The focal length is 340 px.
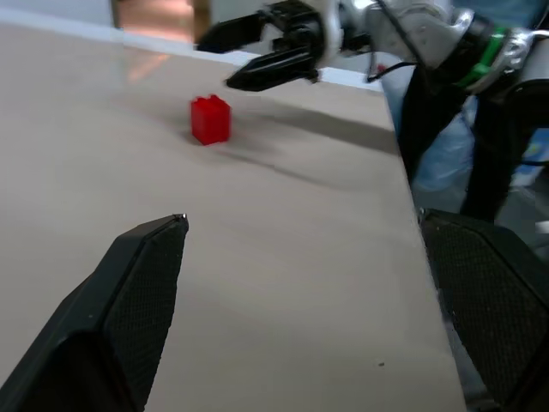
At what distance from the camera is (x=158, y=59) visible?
0.566 metres

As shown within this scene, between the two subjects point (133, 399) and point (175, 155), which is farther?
point (175, 155)

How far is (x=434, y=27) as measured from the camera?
1.076 feet

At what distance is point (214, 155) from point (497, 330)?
303mm

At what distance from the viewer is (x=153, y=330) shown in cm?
7.3

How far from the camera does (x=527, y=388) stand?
2.42 inches

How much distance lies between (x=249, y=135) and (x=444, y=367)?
288 millimetres

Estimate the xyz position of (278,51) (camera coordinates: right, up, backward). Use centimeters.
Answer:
(0.4, 15.1, -32.4)

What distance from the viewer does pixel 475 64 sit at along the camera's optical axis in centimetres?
34.2

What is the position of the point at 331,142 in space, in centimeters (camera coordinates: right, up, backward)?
(6.7, 7.7, -39.8)

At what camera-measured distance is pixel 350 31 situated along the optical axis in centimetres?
35.0

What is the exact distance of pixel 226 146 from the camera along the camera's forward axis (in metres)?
0.359

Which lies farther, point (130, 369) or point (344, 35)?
point (344, 35)

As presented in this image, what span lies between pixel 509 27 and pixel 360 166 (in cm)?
19.7

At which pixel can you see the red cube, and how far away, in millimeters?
(211, 118), 339 millimeters

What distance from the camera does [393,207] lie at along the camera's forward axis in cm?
31.1

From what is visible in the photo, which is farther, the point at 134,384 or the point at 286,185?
the point at 286,185

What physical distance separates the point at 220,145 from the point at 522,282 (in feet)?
1.066
